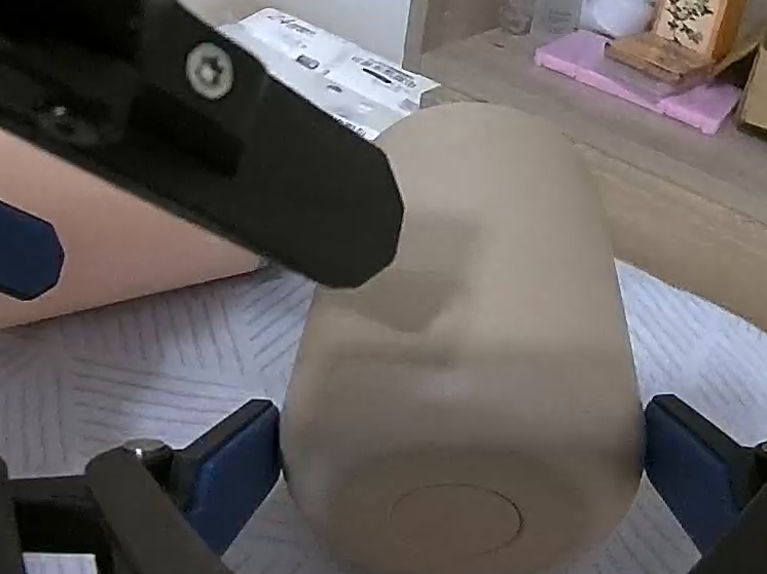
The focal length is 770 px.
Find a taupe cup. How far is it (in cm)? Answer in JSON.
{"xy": [469, 350], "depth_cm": 11.7}
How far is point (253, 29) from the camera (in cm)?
90.0
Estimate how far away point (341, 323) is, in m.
0.123
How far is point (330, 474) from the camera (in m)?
0.117
